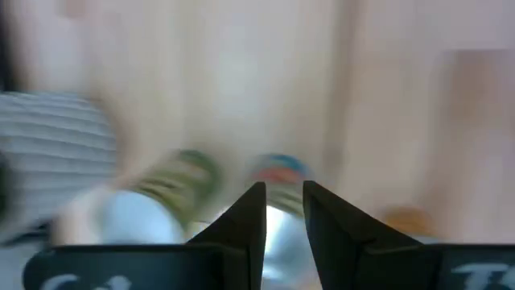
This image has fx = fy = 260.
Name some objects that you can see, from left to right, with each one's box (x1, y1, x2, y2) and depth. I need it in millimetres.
- gray striped cloth: [0, 93, 117, 242]; 256 mm
- green can: [131, 150, 222, 227]; 233 mm

